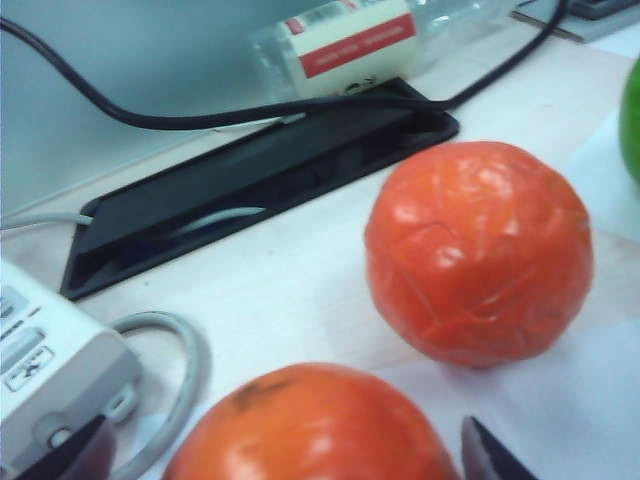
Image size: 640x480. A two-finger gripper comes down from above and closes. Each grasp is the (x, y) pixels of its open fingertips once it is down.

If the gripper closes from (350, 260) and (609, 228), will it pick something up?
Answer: Yes

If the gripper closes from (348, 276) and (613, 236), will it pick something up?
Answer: Yes

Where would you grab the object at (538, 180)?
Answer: [[347, 312], [586, 199]]

